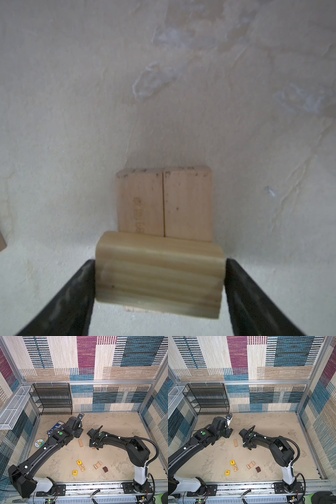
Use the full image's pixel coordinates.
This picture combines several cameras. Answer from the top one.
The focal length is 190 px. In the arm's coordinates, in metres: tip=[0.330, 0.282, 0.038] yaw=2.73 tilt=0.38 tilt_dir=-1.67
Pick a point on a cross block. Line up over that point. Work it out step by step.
Cross block: pixel (158, 279)
Where the gripper would land: (159, 273)
Error right in the image ≈ 0.000 m
Error up in the image ≈ 0.002 m
Image right, in the arm's axes = (cos(yaw), sin(yaw)) = (cos(2.73), sin(2.73)) = (-0.916, 0.400)
Image up, in the arm's axes = (-sin(yaw), cos(yaw)) = (-0.400, -0.916)
Move = error right × image right + error up × image up = 0.000 × (-0.916, 0.400) + 0.002 × (-0.400, -0.916) = (-0.001, -0.002) m
Goal = tip + move = (0.330, 0.282) + (-0.001, -0.002) = (0.329, 0.280) m
Distance to move = √((-0.001)² + (-0.002)²) = 0.002 m
Lined up to begin with (within 0.02 m)? 0.002 < 0.02, so yes
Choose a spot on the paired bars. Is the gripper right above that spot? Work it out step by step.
Paired bars: pixel (164, 203)
Where the gripper would land: (159, 273)
Error right in the image ≈ 0.002 m
Error up in the image ≈ 0.031 m
Image right, in the arm's axes = (cos(yaw), sin(yaw)) = (cos(2.73), sin(2.73)) = (-0.916, 0.400)
Image up, in the arm's axes = (-sin(yaw), cos(yaw)) = (-0.400, -0.916)
Move = error right × image right + error up × image up = 0.002 × (-0.916, 0.400) + 0.031 × (-0.400, -0.916) = (-0.014, -0.028) m
Goal = tip + move = (0.330, 0.282) + (-0.014, -0.028) = (0.316, 0.254) m
Distance to move = √((-0.014)² + (-0.028)²) = 0.031 m
Lined up (within 0.02 m)? 0.031 ≥ 0.02, so no
